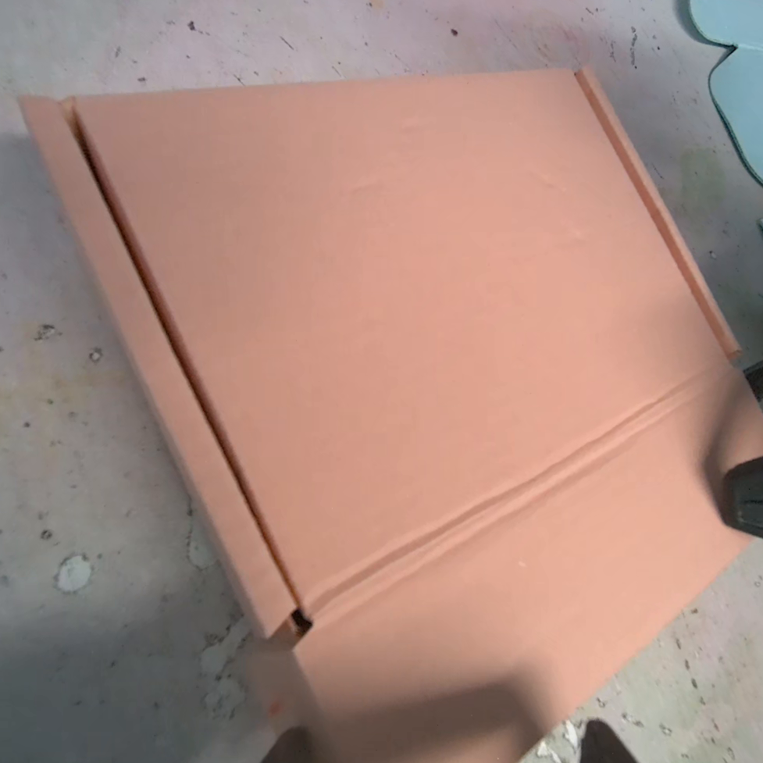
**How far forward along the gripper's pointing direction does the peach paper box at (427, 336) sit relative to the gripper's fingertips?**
Approximately 53 millimetres.

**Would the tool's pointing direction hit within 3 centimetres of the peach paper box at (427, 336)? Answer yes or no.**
no

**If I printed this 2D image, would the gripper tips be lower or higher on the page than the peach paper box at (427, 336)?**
Lower.

